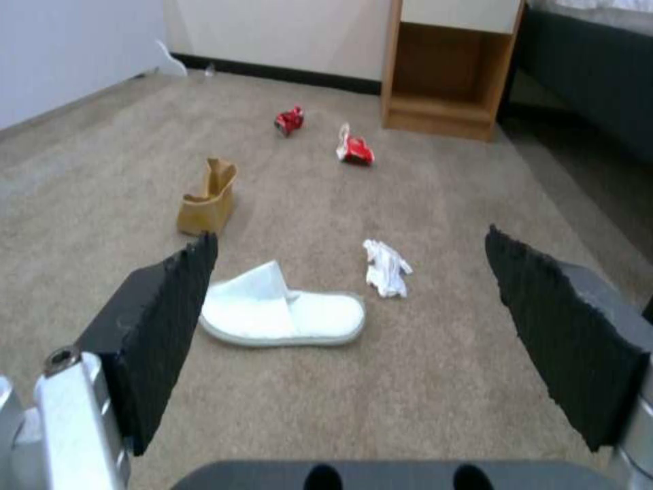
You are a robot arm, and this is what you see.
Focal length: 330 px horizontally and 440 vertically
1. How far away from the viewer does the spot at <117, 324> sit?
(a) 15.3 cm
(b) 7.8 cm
(b) 7.8 cm
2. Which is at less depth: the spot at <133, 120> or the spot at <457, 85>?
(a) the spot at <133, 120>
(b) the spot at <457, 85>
(a) the spot at <133, 120>
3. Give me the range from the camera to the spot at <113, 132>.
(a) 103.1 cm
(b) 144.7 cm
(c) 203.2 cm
(a) 103.1 cm
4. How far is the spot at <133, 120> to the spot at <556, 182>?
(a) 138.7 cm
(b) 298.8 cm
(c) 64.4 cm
(a) 138.7 cm
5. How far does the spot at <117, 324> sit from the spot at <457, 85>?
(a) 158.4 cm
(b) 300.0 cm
(a) 158.4 cm
